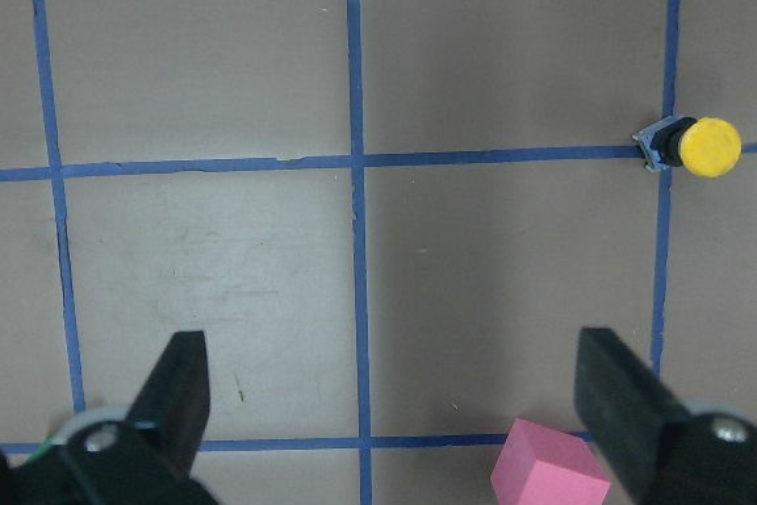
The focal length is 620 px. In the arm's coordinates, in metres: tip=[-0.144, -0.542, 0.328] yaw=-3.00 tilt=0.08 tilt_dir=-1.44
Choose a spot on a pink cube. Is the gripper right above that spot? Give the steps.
Pink cube: at (548, 468)
Spot straight below the gripper: (371, 187)
Error right in the picture: about 0.127 m
Error up in the picture: about -0.205 m
Picture right, in the arm's axes = (cos(yaw), sin(yaw)) = (cos(-3.00), sin(-3.00)) = (-0.990, -0.141)
Picture up, in the arm's axes = (-sin(yaw), cos(yaw)) = (0.141, -0.990)
Move = error right * picture right + error up * picture up = 0.127 * (-0.990, -0.141) + (-0.205) * (0.141, -0.990) = (-0.155, 0.185) m
Target = tip + move = (-0.144, -0.542) + (-0.155, 0.185) = (-0.299, -0.357) m
Length of the move = sqrt((-0.155)^2 + 0.185^2) = 0.241 m
Lined up (within 0.02 m)? 0.241 >= 0.02, so no
